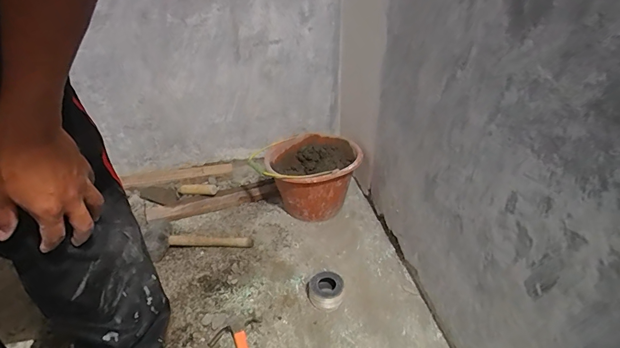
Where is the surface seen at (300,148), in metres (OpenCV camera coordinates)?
(-0.031, -0.086, 1.191)

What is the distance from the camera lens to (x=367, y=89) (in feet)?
3.448

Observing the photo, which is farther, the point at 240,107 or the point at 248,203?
the point at 240,107

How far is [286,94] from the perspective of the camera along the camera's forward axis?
132.2 centimetres

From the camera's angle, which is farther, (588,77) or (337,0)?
(337,0)

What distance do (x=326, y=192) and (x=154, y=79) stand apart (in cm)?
68.1

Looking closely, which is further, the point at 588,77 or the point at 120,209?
the point at 120,209

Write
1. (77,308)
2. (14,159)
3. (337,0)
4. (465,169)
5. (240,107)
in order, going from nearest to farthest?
(14,159) < (77,308) < (465,169) < (337,0) < (240,107)

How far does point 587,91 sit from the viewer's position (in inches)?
15.32

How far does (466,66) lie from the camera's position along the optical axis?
22.98 inches

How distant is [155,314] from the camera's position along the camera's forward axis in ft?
2.025

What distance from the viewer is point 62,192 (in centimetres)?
40.4

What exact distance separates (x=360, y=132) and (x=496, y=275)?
64.3cm

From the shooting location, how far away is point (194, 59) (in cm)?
115.0

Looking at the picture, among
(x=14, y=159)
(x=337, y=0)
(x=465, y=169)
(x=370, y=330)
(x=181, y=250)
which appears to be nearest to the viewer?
(x=14, y=159)

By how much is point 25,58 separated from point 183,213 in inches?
31.88

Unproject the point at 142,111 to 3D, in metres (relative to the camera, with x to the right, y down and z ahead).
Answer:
(-0.575, -0.215, 1.229)

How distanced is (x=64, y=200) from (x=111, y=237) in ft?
0.452

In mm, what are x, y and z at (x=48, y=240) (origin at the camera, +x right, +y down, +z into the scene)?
(-305, 78, 419)

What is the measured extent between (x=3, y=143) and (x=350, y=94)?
3.093 feet

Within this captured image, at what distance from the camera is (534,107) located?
45.8cm

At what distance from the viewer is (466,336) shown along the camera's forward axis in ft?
2.257

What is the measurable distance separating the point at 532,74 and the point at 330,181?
612 mm
